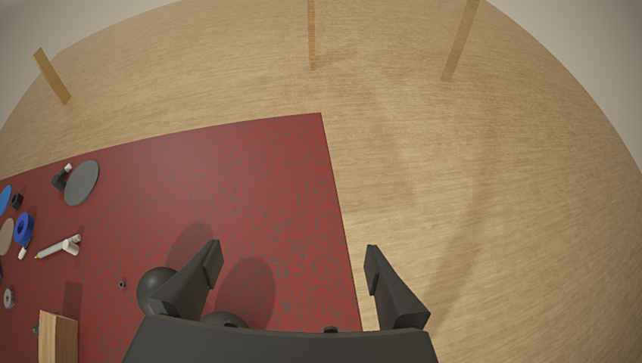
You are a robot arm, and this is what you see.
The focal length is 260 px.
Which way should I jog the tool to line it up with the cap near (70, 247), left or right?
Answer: Left, judging by the image.
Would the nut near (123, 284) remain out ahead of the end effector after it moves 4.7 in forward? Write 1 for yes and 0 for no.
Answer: 0
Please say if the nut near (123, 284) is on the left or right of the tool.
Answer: The nut near (123, 284)? left.
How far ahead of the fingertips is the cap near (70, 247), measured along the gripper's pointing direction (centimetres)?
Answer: About 9.9 cm.
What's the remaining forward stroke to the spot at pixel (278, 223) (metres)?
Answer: 0.165 m more.
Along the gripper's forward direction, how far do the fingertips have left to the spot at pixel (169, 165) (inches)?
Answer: 9.6 in or so.
